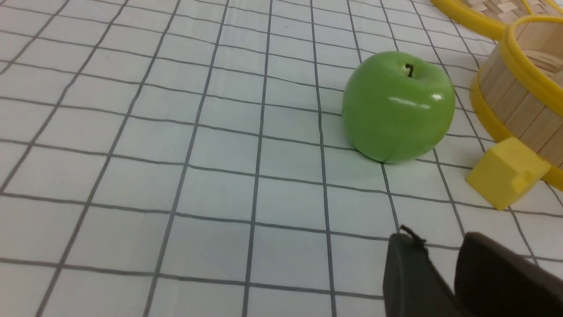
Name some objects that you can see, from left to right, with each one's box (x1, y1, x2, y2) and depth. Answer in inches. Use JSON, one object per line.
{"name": "green apple", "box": [342, 52, 455, 163], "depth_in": 10.3}
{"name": "yellow cube", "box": [466, 137, 550, 210], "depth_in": 11.0}
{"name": "yellow woven basket", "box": [470, 15, 563, 190], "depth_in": 13.1}

